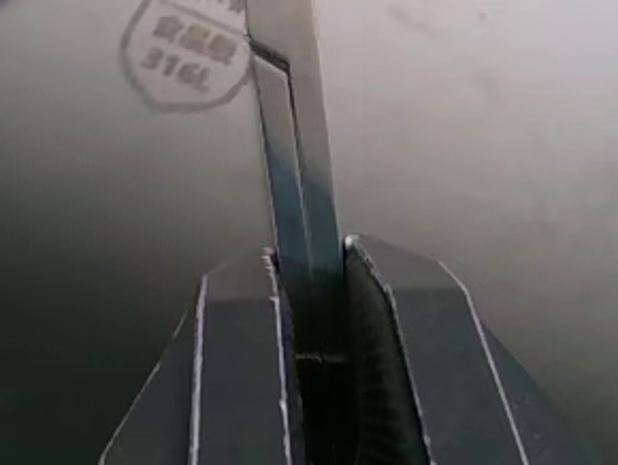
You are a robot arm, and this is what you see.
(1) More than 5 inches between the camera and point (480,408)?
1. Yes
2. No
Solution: 2
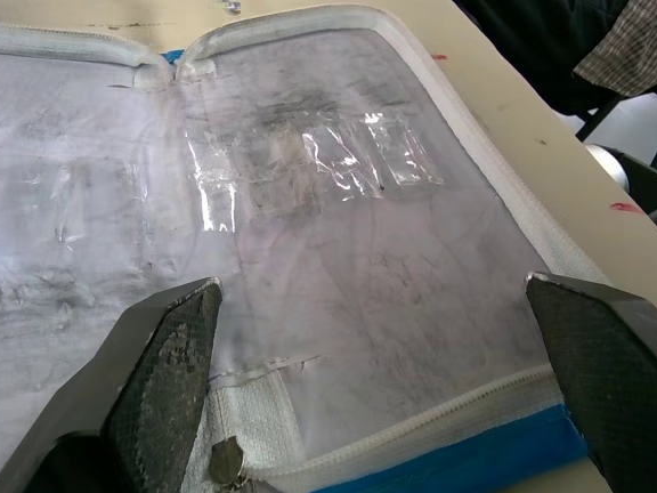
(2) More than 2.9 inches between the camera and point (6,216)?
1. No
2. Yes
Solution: 2
